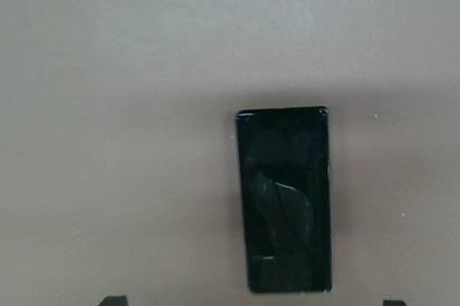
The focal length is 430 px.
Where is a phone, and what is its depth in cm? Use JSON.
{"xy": [283, 146], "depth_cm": 34.0}
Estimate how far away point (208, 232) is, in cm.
36.7
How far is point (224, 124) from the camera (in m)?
0.345
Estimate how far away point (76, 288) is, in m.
0.378
